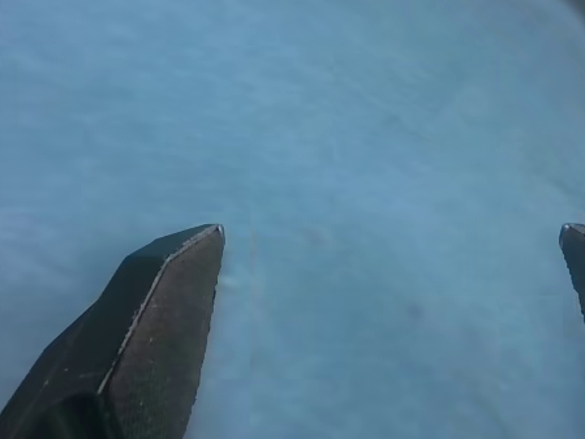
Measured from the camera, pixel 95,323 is 68 mm away.
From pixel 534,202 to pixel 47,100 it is 170 mm.
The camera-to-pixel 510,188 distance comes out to 191 mm.
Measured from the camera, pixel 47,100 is 122 mm away.
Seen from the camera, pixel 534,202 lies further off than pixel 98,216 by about 83 mm.
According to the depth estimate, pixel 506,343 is 141 mm from the camera.
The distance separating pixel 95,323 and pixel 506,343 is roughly 115 mm.
